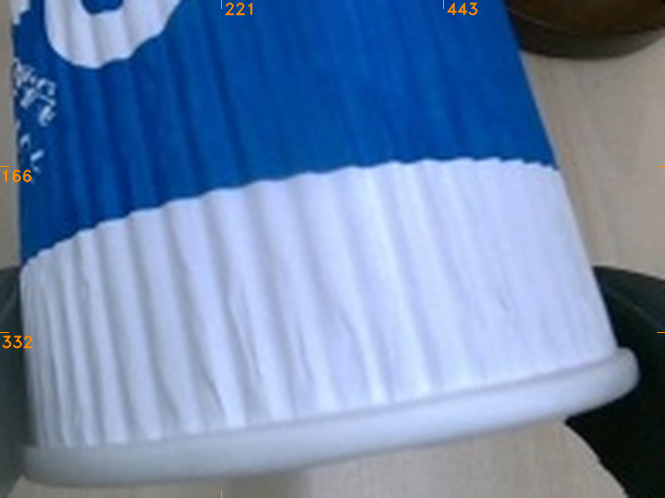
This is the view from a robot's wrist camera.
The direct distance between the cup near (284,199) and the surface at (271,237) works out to 4 mm.
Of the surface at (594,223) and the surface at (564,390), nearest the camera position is the surface at (564,390).
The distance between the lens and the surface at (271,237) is 68 mm.
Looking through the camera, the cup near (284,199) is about 69 mm away.
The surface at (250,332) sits 67 mm from the camera.
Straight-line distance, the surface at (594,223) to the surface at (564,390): 149 mm.
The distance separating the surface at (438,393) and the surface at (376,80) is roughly 30 mm.
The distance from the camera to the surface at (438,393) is 68 mm.
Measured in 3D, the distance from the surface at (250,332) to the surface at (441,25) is 38 mm.
